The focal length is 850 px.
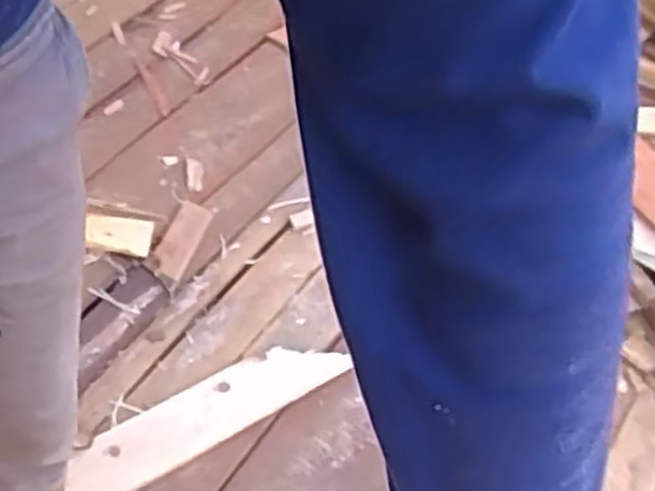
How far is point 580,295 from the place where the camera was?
29.0 cm

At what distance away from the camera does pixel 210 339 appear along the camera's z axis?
137.8cm

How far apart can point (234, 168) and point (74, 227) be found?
1.010 meters

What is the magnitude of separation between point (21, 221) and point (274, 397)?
822 millimetres

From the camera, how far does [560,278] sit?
0.952 feet

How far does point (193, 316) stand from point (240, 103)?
562mm

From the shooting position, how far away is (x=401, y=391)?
1.082 feet

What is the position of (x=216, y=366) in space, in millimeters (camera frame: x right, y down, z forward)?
(-186, 194, 1347)

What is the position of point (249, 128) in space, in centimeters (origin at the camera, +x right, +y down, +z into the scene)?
(-16.9, -23.4, 172.3)

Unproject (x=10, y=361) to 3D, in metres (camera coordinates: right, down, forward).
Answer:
(-0.253, 0.092, 0.638)

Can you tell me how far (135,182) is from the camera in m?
1.547

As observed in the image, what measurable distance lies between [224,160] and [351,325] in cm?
133.8

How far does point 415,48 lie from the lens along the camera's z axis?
26.2cm

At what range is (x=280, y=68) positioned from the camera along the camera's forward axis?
185.9 cm

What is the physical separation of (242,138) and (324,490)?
738mm

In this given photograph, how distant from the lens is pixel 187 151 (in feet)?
5.389

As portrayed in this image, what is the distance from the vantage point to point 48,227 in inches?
23.64
